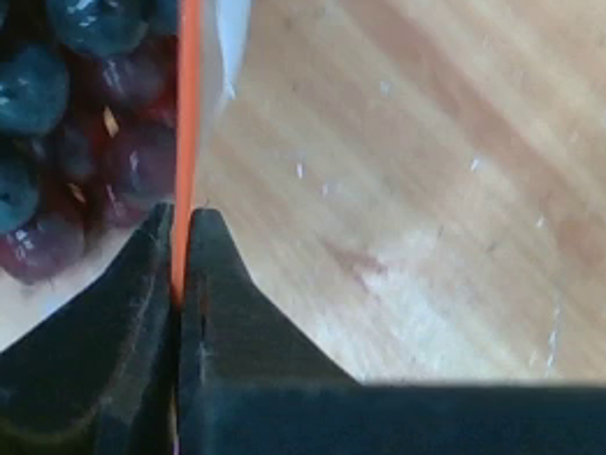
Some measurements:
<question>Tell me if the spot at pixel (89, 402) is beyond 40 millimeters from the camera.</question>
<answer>Yep</answer>
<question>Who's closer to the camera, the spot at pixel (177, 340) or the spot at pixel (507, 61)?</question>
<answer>The spot at pixel (177, 340)</answer>
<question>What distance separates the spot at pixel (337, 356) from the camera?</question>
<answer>316 millimeters</answer>
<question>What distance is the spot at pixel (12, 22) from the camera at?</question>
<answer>155 millimeters</answer>
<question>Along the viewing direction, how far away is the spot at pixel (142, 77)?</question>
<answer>160 millimeters</answer>
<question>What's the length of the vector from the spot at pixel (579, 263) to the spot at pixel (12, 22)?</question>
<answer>220 millimeters</answer>
